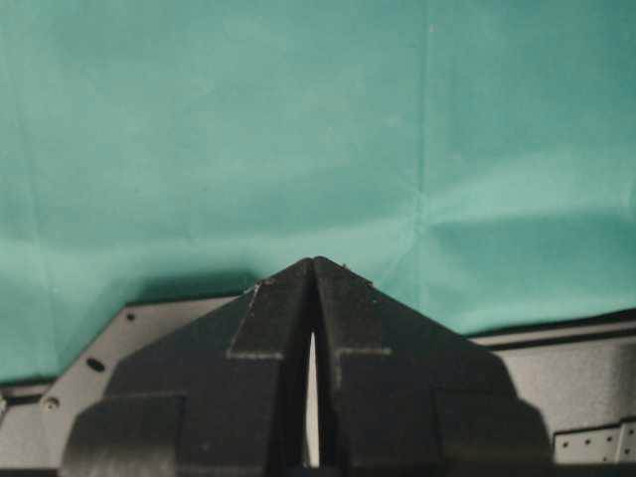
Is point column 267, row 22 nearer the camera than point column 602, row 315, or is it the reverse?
Comparing how far point column 267, row 22 and point column 602, row 315 are from the camera, the nearer is point column 267, row 22.
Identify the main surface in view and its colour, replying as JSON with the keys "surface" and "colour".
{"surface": "creased cloth or sheet", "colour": "teal green"}
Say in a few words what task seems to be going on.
Unclear; the gripper is over a green sheet, with no obvious object held.
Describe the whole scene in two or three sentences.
A creased teal-green sheet fills most of the view, with faint fold lines running across it. A dark gripper reaches up from the bottom edge with its jaws together. Grey metal-looking parts with small holes or fasteners show along the lower left and lower right.
